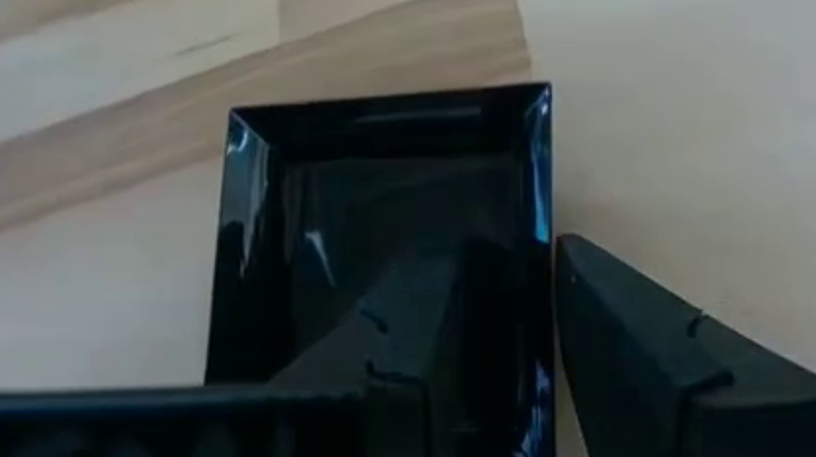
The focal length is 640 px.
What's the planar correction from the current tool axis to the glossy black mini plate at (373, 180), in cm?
Left by 2.5cm; up by 0.9cm.
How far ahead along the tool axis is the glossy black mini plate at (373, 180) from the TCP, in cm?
1.4cm.
